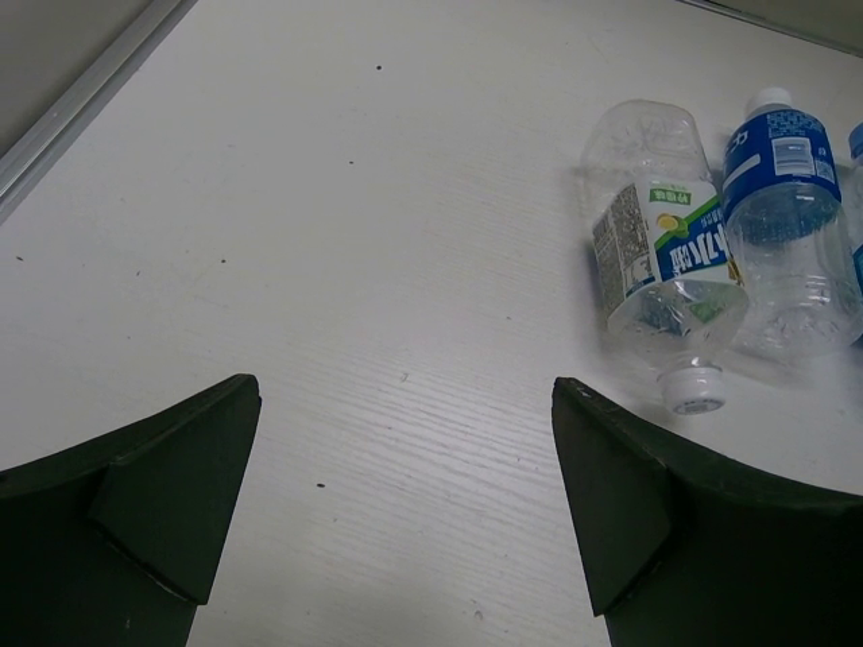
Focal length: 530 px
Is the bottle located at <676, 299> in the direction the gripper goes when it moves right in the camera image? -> yes
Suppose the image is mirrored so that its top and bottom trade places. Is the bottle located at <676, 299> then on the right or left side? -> right
